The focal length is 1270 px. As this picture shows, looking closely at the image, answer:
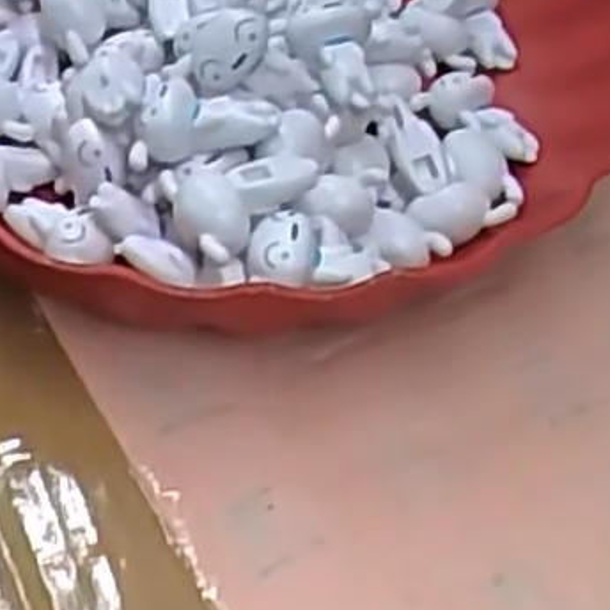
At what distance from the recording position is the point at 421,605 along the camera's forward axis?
0.983 feet

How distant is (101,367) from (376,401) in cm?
7.1

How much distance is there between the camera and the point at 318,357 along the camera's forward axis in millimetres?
337

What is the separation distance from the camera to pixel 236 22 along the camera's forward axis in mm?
329

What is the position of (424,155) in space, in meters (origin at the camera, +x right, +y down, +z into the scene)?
(0.033, -0.042, 0.360)

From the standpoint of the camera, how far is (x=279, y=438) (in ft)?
1.057

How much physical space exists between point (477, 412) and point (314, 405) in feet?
0.138

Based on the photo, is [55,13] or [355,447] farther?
[55,13]

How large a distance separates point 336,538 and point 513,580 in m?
0.041

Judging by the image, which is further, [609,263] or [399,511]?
[609,263]

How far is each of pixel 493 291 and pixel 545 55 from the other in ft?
0.306

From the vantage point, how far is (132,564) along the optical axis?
11.68 inches

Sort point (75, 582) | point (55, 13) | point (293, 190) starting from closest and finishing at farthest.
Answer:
point (75, 582) < point (293, 190) < point (55, 13)

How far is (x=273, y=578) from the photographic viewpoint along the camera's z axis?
0.981 ft

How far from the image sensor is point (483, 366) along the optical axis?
34.5cm

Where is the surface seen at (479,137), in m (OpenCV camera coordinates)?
(0.051, -0.049, 0.377)

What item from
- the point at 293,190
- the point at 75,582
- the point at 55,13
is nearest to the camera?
the point at 75,582

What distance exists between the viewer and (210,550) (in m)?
0.302

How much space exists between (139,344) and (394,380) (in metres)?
0.067

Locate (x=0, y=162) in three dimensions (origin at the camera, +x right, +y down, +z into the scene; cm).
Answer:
(-8.4, -3.9, 34.6)

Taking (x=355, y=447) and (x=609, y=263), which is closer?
(x=355, y=447)

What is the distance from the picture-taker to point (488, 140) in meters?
0.378
